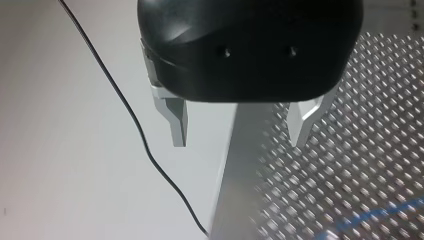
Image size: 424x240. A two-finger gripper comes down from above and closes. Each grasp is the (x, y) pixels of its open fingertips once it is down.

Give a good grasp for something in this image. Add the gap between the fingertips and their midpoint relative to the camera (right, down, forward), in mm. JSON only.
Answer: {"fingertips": [[120, 111], [136, 102]], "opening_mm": 27, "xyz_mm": [-136, -35, 477]}

